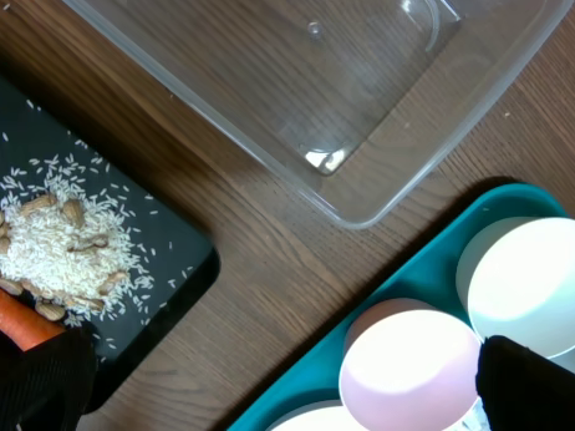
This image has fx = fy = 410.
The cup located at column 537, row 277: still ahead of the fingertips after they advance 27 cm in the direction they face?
No
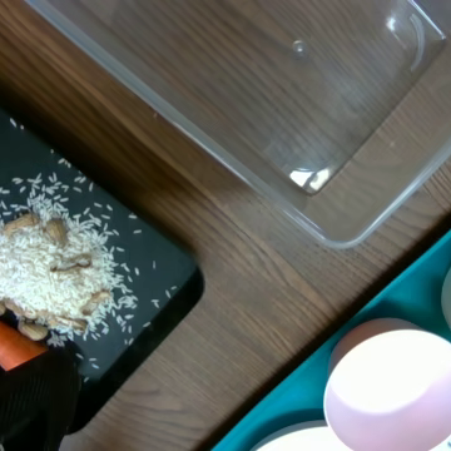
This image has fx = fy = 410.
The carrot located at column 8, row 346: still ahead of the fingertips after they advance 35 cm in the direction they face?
No
